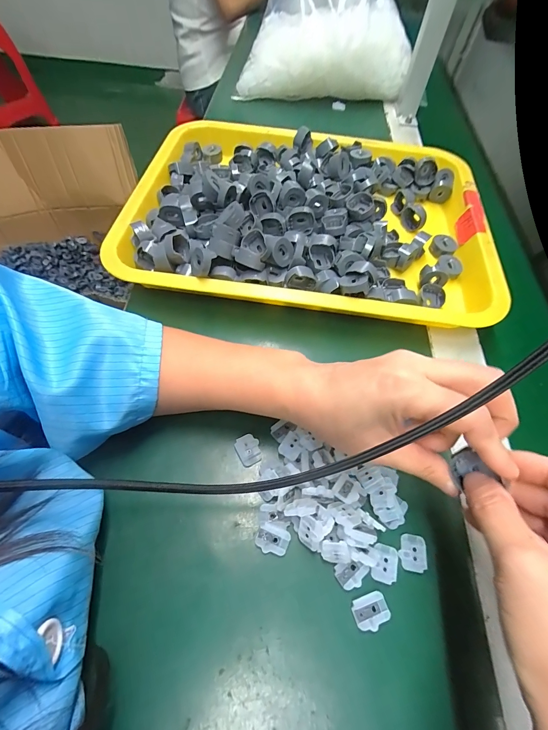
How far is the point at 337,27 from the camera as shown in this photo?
48.5 cm

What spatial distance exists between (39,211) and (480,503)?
127.6 centimetres

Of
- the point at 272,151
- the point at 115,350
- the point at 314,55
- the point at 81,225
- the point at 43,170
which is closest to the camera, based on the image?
the point at 115,350

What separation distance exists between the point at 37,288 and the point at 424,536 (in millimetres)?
323

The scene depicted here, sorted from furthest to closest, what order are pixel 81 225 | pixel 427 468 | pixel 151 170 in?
1. pixel 81 225
2. pixel 151 170
3. pixel 427 468

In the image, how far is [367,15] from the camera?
48.5 centimetres

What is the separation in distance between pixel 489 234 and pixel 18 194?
3.951ft

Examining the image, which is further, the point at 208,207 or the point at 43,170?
the point at 43,170

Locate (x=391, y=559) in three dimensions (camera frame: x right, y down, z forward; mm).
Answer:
(77, 128, 216)

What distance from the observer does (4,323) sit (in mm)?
199

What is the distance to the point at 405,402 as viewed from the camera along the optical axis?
0.171 meters

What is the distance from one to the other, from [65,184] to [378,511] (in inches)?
47.83

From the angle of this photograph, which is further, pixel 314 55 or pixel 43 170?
pixel 43 170

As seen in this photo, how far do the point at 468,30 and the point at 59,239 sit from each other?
7.677 ft

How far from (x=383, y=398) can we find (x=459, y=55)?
8.768 ft

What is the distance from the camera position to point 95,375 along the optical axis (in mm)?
210

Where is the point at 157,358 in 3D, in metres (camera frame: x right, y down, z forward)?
(-0.079, -0.004, 0.221)

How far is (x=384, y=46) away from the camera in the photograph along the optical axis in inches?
20.32

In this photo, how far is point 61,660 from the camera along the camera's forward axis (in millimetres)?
157

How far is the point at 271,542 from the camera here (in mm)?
217

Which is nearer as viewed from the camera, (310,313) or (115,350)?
(115,350)

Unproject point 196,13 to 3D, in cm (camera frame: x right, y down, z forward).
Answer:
(-19.5, -89.0, 83.1)

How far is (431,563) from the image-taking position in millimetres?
217
